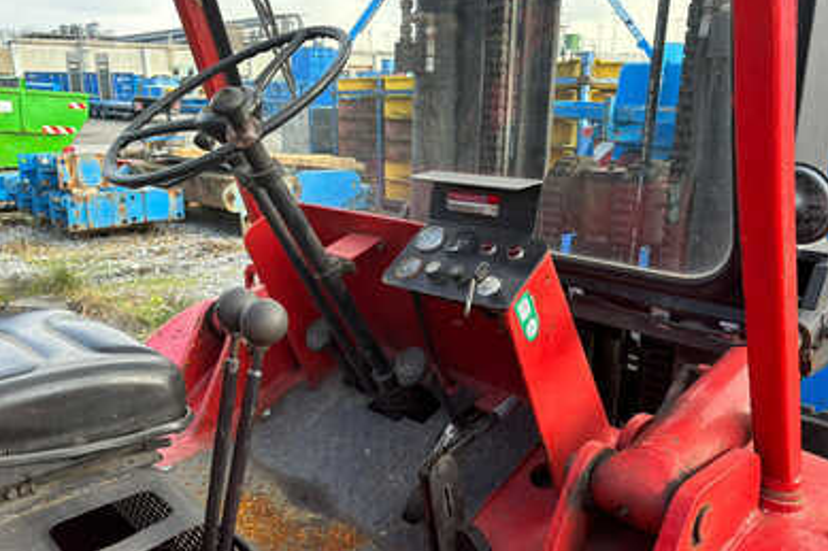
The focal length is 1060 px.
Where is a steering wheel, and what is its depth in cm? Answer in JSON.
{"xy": [216, 120], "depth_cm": 159.3}
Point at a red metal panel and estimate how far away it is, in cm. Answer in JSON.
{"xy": [556, 369], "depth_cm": 164.3}
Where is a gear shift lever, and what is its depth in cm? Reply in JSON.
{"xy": [226, 515], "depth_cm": 133.7}
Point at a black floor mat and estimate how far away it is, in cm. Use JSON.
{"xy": [365, 496], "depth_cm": 190.5}
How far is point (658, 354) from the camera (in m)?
1.817
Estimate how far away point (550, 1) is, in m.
1.780
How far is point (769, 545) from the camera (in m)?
1.422
